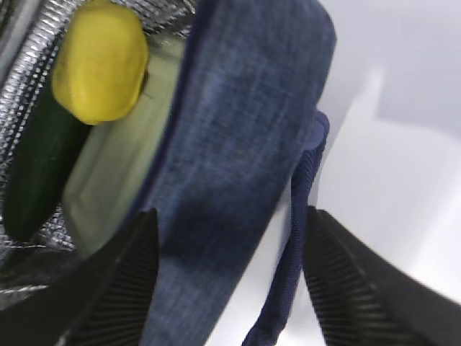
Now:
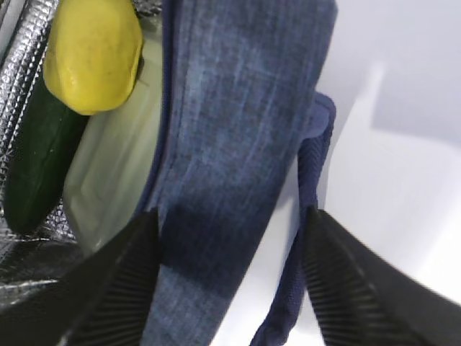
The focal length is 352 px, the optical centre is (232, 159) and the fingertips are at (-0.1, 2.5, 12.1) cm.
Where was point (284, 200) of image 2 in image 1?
[280, 207]
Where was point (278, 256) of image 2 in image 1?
[269, 262]
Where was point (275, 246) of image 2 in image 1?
[267, 253]
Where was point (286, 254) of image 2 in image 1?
[277, 260]
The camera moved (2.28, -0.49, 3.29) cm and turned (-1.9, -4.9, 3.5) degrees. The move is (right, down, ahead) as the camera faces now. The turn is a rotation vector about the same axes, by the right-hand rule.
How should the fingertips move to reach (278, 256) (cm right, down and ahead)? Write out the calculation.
Same point in image 1: (269, 262)
Lens distortion: small
With the camera's turn undone = (269, 262) rotated by (1.9, 4.9, -3.5) degrees = (305, 247)
Disparity in x = 305 − 278 = 27 px
Pixels from centre = 305 − 232 = 73 px
Depth = (focal length × move right − pixels from centre × move ahead) / disparity = (352 × 2.28 − 73 × 3.29) / 27 = (802.56 − 240.17) / 27 = 562.39 / 27 = 20.8 cm
Right of the camera = (x − centre x) × depth / focal length = (278 − 232) × 20.8 / 352 = 2.7 cm
Down from the camera = (y − centre y) × depth / focal length = (256 − 159) × 20.8 / 352 = 5.7 cm
From the fingertips = (right, down, depth) − fingertips = (2.7, 5.7, 20.8) − (-0.1, 2.5, 12.1) = (2.8, 3.2, 8.7) cm
Would closing now pinch that exact spot? no
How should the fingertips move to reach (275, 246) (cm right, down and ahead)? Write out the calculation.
Same point in image 1: (267, 253)
Lens distortion: small
With the camera's turn undone = (267, 253) rotated by (1.9, 4.9, -3.5) degrees = (303, 238)
Disparity in x = 303 − 275 = 28 px
Pixels from centre = 303 − 232 = 71 px
Depth = (focal length × move right − pixels from centre × move ahead) / disparity = (352 × 2.28 − 71 × 3.29) / 28 = (802.56 − 233.59) / 28 = 568.97 / 28 = 20.3 cm
Right of the camera = (x − centre x) × depth / focal length = (275 − 232) × 20.3 / 352 = 2.5 cm
Down from the camera = (y − centre y) × depth / focal length = (246 − 159) × 20.3 / 352 = 5.0 cm
From the fingertips = (right, down, depth) − fingertips = (2.5, 5.0, 20.3) − (-0.1, 2.5, 12.1) = (2.6, 2.5, 8.2) cm
Would closing now pinch that exact spot? no
